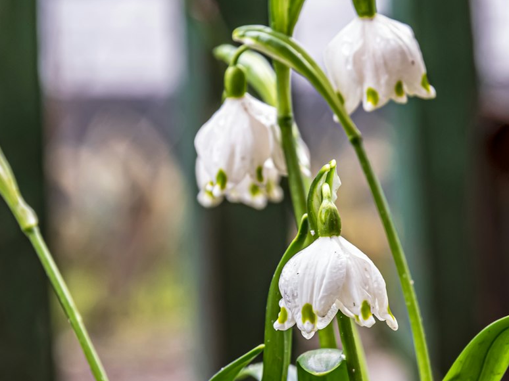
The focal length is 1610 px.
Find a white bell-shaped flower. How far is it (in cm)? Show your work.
Location: (239, 150)
Edges: (239, 201), (241, 68)
Span in the image = sqrt((241 - 239)^2 + (201 - 68)^2) = 133 px
True span: about 2.9 cm
Depth = focal length * true span / span in the image = 1610 * 2.9 / 133 = 35.1 cm
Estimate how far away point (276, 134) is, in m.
0.36
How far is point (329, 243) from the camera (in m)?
0.31
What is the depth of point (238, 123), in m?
0.35
